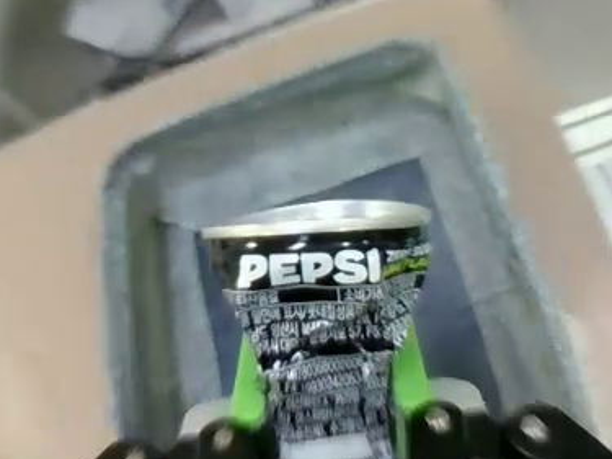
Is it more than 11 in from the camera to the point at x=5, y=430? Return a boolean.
true

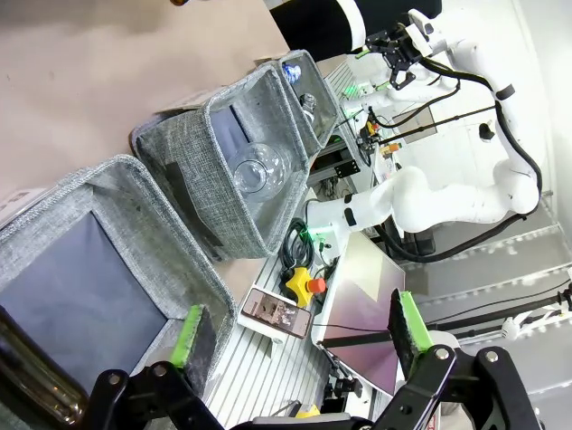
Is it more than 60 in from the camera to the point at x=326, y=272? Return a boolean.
false

